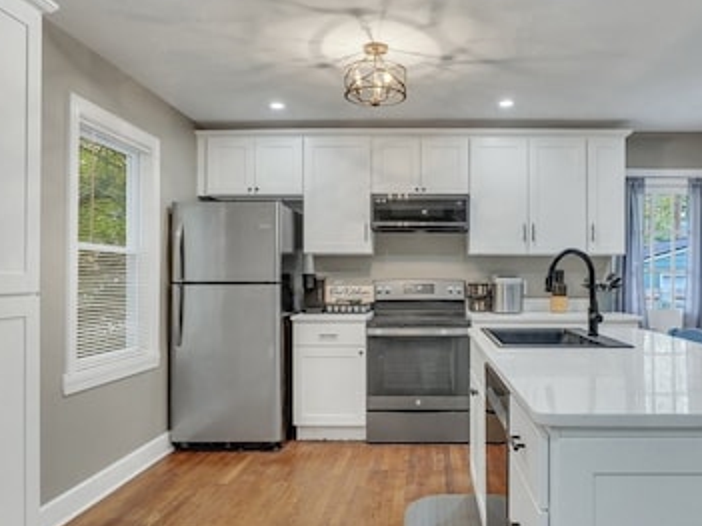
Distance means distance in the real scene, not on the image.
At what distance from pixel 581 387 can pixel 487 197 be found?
3.14m

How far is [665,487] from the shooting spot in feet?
3.65

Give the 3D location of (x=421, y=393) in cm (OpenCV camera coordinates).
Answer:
(52, 94, 406)

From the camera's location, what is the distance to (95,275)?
3.45m

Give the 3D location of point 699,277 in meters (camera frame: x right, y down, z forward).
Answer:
(2.94, 0.12, 4.48)

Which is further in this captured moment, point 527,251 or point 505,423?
point 527,251

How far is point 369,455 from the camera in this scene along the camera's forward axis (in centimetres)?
385

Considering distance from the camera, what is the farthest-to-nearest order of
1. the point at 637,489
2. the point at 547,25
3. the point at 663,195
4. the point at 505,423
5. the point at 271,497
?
the point at 663,195, the point at 271,497, the point at 547,25, the point at 505,423, the point at 637,489

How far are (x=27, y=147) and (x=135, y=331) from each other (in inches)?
71.2

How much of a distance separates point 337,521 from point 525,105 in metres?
2.91

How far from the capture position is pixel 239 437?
13.2 ft

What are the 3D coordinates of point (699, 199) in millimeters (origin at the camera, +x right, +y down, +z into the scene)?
(2956, -541, 4513)

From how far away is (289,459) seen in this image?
3.83 metres

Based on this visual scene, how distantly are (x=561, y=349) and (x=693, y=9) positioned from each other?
1673mm

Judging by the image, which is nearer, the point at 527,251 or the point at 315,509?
the point at 315,509

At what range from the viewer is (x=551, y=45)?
2846 mm

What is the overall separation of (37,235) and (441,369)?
8.75 feet

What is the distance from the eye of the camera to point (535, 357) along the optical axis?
1850 mm

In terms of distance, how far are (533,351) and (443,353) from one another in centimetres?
208

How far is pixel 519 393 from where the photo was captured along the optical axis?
131 cm

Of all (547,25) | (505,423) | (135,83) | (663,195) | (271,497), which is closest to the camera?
(505,423)

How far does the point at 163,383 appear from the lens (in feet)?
13.2

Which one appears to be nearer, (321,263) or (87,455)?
(87,455)
